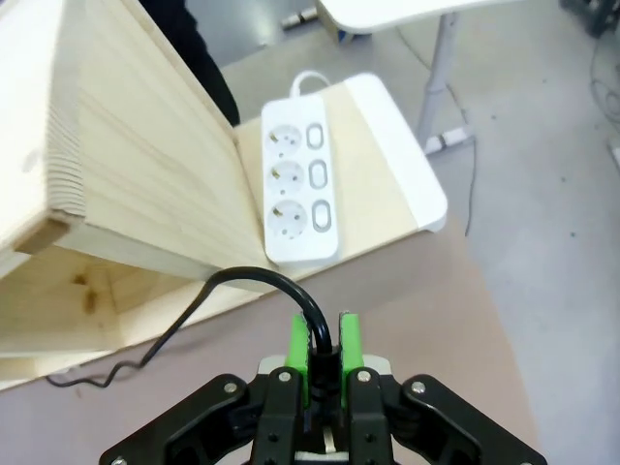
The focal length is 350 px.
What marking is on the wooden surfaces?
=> wood grain and knots
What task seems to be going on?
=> plugging in a power cord
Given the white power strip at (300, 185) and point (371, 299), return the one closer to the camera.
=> The white power strip at (300, 185).
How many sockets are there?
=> There are three sockets.
